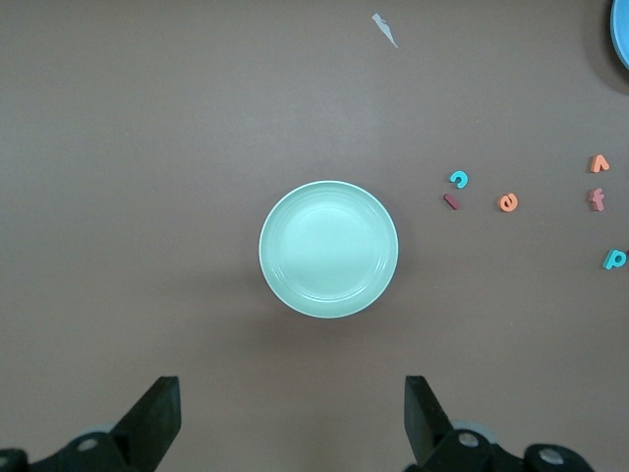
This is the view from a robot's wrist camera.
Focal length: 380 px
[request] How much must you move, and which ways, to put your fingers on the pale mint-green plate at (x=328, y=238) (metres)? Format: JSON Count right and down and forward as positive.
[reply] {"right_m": 0.026, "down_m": -0.030, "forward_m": 0.397}
